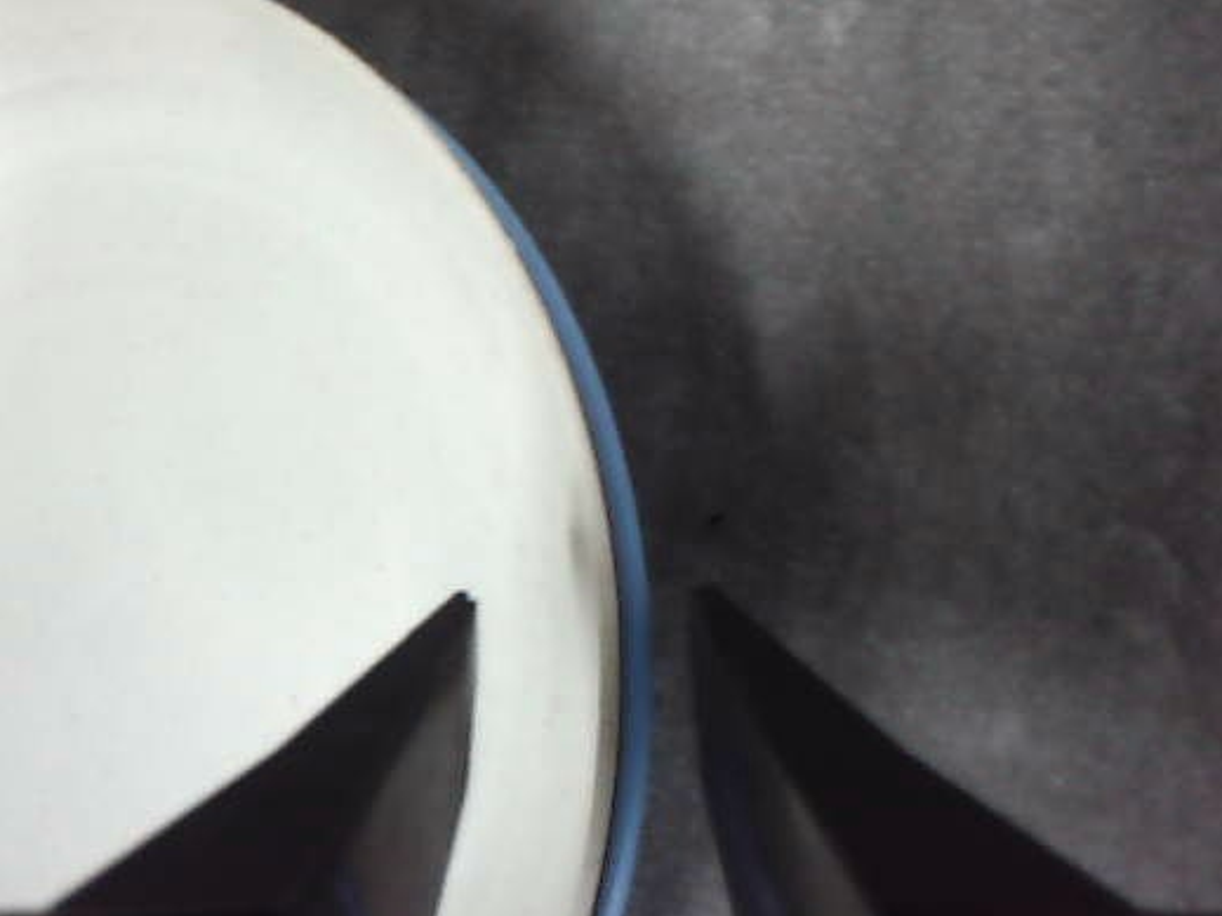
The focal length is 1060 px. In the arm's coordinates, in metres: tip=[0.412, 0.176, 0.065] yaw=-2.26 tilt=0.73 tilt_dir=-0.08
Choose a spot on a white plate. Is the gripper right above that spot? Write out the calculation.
White plate: pixel (191, 380)
Where the gripper would land: (587, 626)
Gap right in the image ≈ -0.076 m
Gap up in the image ≈ 0.036 m
Image right, in the arm's axes = (cos(yaw), sin(yaw)) = (cos(-2.26), sin(-2.26)) = (-0.636, -0.772)
Image up, in the arm's axes = (-sin(yaw), cos(yaw)) = (0.772, -0.636)
Move = gap right × image right + gap up × image up = -0.076 × (-0.636, -0.772) + 0.036 × (0.772, -0.636) = (0.076, 0.036) m
Target = tip + move = (0.412, 0.176) + (0.076, 0.036) = (0.488, 0.212) m
Distance to move = √(0.076² + 0.036²) = 0.084 m
Lined up (within 0.02 m)? 0.084 ≥ 0.02, so no
